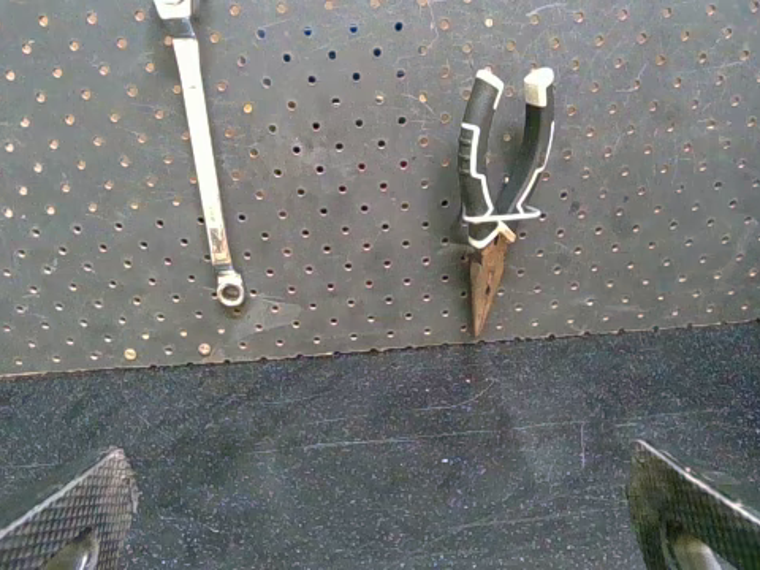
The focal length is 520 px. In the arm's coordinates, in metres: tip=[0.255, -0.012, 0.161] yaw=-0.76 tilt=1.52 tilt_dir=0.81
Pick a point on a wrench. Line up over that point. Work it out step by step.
Wrench: pixel (201, 143)
Spot straight below the gripper: below the image
Offset right in the image ≈ -0.111 m
Offset up in the image ≈ 0.236 m
Image right, in the arm's axes = (cos(yaw), sin(yaw)) = (cos(-0.76), sin(-0.76)) = (0.725, -0.689)
Image up, in the arm's axes = (-sin(yaw), cos(yaw)) = (0.689, 0.725)
Move = offset right × image right + offset up × image up = -0.111 × (0.725, -0.689) + 0.236 × (0.689, 0.725) = (0.082, 0.248) m
New position = tip + move = (0.255, -0.012) + (0.082, 0.248) = (0.337, 0.236) m
Length of the move = √(0.082² + 0.248²) = 0.261 m
Lined up to begin with (within 0.02 m)? 0.261 ≥ 0.02, so no
